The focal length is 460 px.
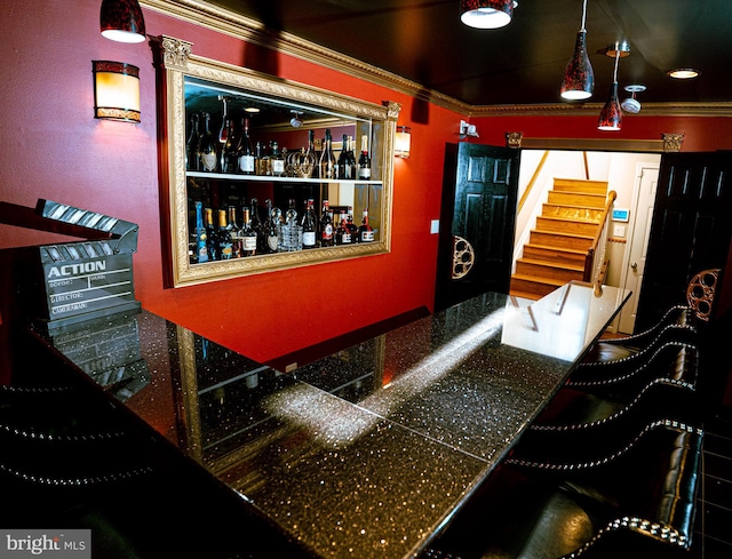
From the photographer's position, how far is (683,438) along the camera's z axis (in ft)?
3.93

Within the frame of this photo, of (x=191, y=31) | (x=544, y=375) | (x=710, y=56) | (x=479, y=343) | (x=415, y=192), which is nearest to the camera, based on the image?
(x=544, y=375)

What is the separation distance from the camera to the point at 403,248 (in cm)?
430

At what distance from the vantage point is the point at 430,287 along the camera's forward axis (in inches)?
192

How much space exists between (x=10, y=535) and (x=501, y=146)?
4759 millimetres

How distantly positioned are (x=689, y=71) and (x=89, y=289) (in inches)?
149

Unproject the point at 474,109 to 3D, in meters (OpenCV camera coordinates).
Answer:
(1.16, -1.84, 5.00)

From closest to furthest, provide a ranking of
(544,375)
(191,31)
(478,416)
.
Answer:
1. (478,416)
2. (544,375)
3. (191,31)

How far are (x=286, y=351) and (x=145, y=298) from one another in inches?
45.0

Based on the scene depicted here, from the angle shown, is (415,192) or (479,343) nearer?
(479,343)

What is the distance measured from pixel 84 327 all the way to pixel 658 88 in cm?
425

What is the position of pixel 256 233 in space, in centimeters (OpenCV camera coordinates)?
(-74, -31, 314)

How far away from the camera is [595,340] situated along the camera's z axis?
2119 mm

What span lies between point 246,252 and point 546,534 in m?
2.22

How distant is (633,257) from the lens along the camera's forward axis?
19.7ft

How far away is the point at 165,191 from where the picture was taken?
2340 millimetres

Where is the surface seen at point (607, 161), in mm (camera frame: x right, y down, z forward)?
(3815, -1858, 7316)

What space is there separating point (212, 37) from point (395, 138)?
176 cm

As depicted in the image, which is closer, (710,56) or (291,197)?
(710,56)

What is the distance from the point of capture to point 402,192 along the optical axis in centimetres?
416

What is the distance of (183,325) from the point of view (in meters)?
2.55

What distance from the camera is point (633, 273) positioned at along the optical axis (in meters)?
6.01

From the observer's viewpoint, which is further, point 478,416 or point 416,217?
point 416,217
